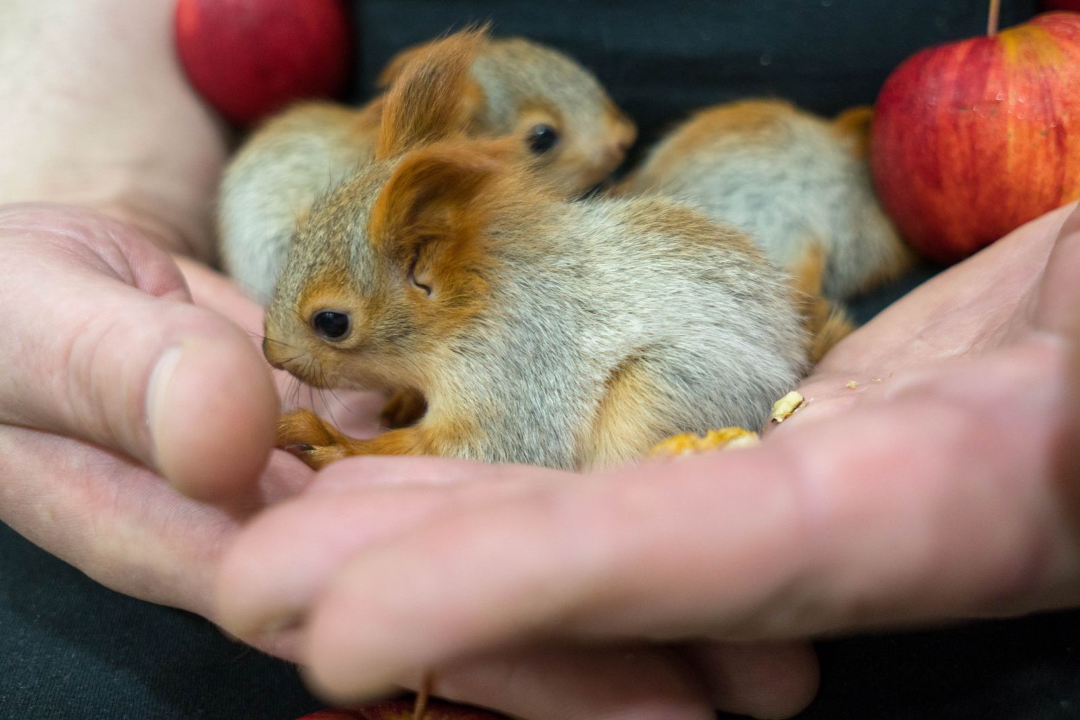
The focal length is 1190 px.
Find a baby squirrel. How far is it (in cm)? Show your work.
Location: (518, 302)
Endpoints: (289, 255), (804, 359)
Apparent span = √((804 - 289)² + (359 - 255)²) = 525 px
Real span ≈ 8.5 cm
Depth = focal length · real span / apparent span = 1190 · 8.5 / 525 = 19.3 cm
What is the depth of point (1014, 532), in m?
0.13
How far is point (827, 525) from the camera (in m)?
0.13
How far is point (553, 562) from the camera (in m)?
0.12
